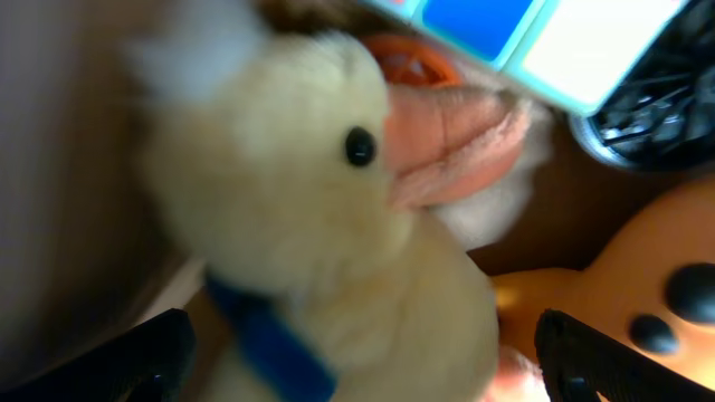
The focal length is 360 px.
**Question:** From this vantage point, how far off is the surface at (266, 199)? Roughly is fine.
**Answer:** 75 millimetres.

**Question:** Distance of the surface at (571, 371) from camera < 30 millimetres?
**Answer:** No.

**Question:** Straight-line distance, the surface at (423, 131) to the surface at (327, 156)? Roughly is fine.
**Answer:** 23 millimetres.

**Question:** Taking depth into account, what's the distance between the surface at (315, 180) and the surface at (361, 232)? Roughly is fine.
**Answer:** 15 millimetres.

